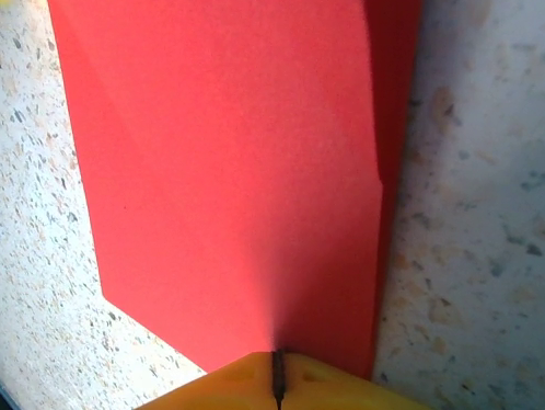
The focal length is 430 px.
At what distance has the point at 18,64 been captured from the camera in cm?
13.0

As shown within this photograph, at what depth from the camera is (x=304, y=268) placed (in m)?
0.074

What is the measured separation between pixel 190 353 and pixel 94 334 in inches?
2.81

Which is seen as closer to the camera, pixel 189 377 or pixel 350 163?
pixel 350 163

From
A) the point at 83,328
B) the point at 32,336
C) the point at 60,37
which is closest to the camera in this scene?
the point at 60,37

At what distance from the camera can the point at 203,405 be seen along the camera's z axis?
69mm

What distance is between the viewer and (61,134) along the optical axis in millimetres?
127

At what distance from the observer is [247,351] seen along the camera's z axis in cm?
9.6

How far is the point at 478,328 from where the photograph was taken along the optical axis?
0.061 m

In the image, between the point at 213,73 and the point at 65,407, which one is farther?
the point at 65,407

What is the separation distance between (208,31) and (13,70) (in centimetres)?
9.6

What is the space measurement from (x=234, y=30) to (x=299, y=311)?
1.94 inches

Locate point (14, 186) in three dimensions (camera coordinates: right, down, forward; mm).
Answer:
(-102, -7, 170)

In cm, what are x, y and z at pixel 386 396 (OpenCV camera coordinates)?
(1.9, 3.2, 6.9)

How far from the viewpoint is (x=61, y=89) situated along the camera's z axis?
11.8cm

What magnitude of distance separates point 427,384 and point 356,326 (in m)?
0.015

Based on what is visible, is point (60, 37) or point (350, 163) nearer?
point (350, 163)

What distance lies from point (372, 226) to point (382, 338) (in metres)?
0.023

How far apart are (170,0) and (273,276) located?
2.03 inches

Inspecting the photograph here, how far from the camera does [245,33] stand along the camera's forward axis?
65 millimetres

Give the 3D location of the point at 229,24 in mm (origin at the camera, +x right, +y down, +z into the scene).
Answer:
(-7, -28, 67)

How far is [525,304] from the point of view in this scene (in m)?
0.055

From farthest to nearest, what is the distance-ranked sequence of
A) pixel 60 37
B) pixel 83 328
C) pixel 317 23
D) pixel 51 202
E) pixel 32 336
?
pixel 32 336, pixel 83 328, pixel 51 202, pixel 60 37, pixel 317 23
